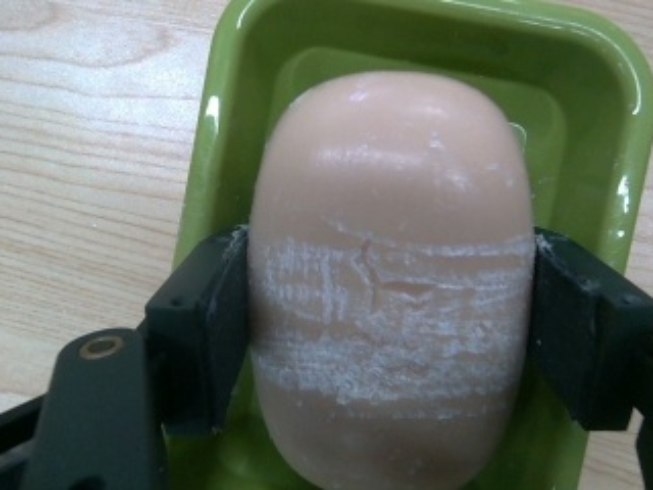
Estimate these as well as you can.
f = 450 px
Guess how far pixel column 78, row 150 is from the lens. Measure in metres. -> About 0.131m from the camera.
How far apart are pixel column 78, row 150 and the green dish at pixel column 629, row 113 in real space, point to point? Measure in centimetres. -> 14.1cm
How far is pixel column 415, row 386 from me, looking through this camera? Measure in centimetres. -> I'd say 7.7cm.
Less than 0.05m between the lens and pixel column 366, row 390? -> No
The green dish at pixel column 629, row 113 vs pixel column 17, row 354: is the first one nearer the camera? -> Yes
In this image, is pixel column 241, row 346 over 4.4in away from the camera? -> No
